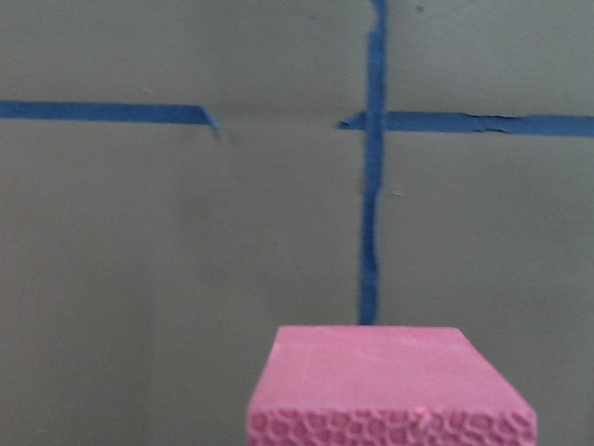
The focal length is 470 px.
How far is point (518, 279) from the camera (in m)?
0.233
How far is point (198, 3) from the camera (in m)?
0.254
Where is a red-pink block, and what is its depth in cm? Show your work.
Position in the image: (349, 389)
Edge pixels: (256, 388), (512, 388)
Span in pixels = 512 − 256 = 256 px
True span ≈ 5.5 cm
Distance = focal length × true span / span in pixels = 470 × 5.5 / 256 = 10.1 cm
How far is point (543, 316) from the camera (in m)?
0.231
